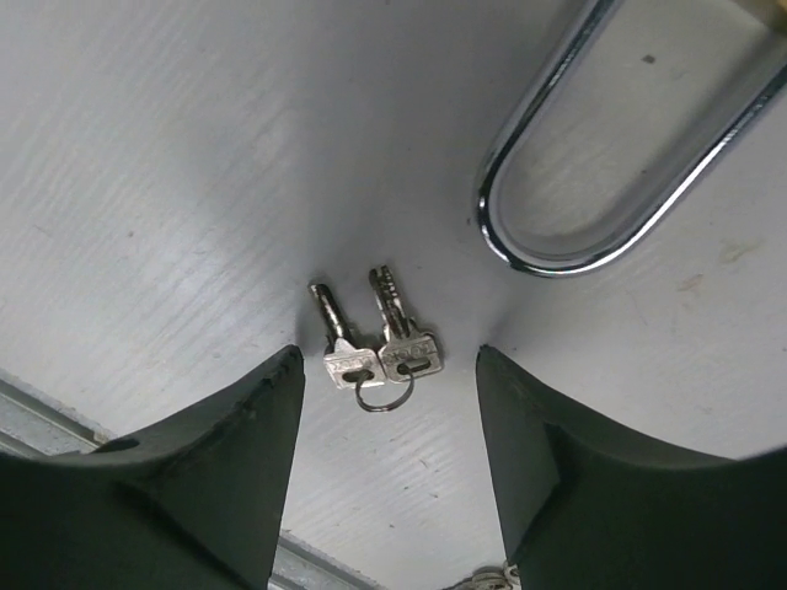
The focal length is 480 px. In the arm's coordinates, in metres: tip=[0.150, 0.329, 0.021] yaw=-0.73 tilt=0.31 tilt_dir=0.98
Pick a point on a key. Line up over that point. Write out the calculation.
Key: pixel (348, 363)
Spot straight below the gripper: (390, 355)
Error right in the picture ≈ -0.014 m
Error up in the picture ≈ -0.004 m
Picture right, in the arm's axes = (cos(yaw), sin(yaw)) = (cos(-0.73), sin(-0.73)) = (0.745, -0.667)
Picture up, in the arm's axes = (-sin(yaw), cos(yaw)) = (0.667, 0.745)
Move = error right × picture right + error up × picture up = -0.014 × (0.745, -0.667) + (-0.004) × (0.667, 0.745) = (-0.013, 0.006) m
Goal = tip + move = (0.150, 0.329) + (-0.013, 0.006) = (0.137, 0.335) m
Length of the move = √((-0.013)² + 0.006²) = 0.014 m
Lined up already (within 0.02 m)? 0.014 < 0.02, so yes
